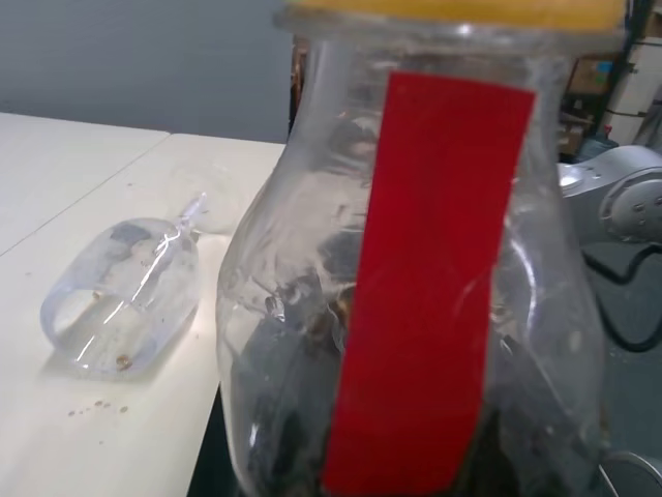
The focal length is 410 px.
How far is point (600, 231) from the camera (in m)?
0.285
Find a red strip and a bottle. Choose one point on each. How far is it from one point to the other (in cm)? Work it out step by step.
Red strip: at (410, 396), depth ≈ 6.0 cm
Bottle: at (410, 333), depth ≈ 5.9 cm
Gap across the image ≈ 1.0 cm
Depth gap = 6.0 − 5.9 = 0.1 cm
Distance = √(gap across the image² + depth gap²) = √(1.0² + 0.1²) = 1.0 cm
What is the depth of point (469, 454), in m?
0.063
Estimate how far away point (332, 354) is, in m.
0.069
